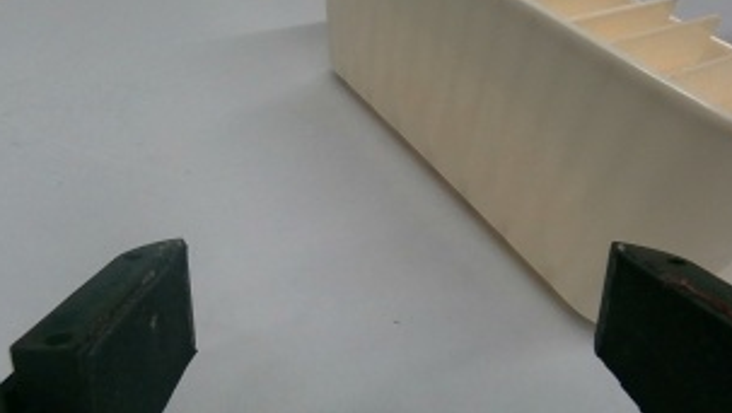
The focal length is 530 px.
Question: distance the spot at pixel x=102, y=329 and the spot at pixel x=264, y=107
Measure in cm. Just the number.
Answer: 28.3

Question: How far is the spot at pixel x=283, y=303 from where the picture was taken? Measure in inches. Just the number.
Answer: 9.0

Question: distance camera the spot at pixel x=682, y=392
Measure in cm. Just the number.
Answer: 8.2

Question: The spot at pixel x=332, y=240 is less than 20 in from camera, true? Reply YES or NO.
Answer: YES

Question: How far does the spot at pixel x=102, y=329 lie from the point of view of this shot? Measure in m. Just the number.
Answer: 0.063

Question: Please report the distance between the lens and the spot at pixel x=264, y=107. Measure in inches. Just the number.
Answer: 13.1

